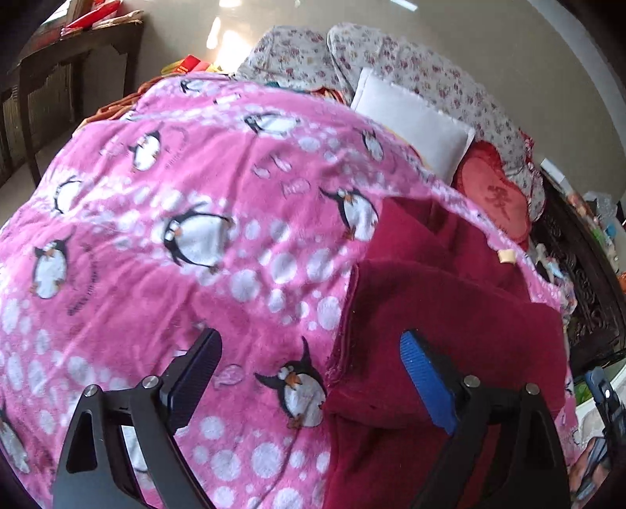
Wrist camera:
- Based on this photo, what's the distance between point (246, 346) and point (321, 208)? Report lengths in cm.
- roughly 10.2 centimetres
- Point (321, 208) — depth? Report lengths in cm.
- roughly 16.1 centimetres
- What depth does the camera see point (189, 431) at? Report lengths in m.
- roughly 0.095 metres
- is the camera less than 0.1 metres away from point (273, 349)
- nope
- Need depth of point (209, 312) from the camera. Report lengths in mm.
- roughly 132 millimetres
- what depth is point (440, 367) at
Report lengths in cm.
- roughly 7.4 centimetres
